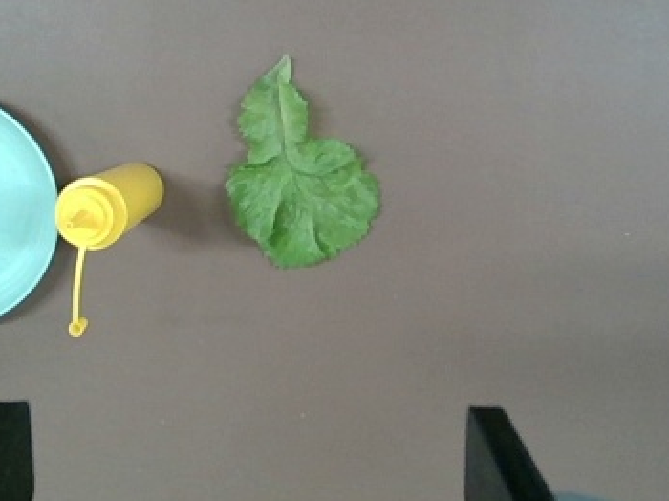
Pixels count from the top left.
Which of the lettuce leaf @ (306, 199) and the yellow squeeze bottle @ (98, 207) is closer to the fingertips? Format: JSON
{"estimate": "yellow squeeze bottle"}

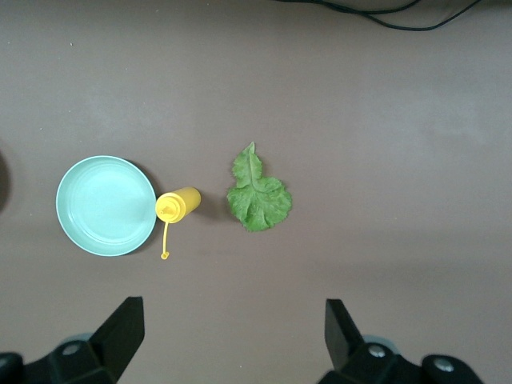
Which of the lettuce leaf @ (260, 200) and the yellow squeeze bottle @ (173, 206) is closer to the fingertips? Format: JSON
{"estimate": "yellow squeeze bottle"}

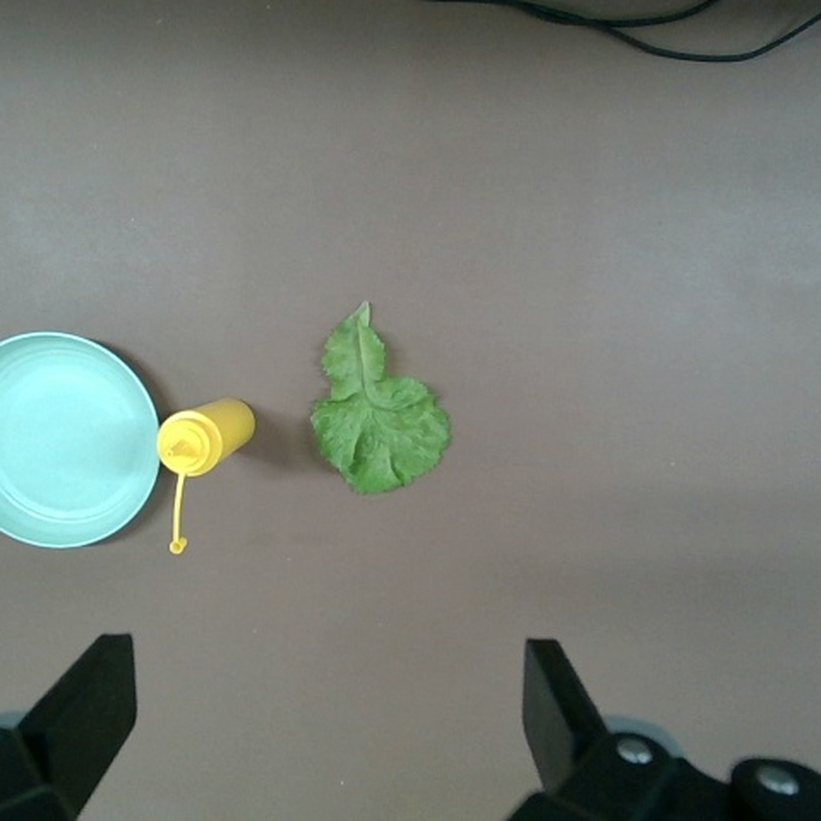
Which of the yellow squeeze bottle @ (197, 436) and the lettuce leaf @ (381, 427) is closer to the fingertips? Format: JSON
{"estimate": "yellow squeeze bottle"}

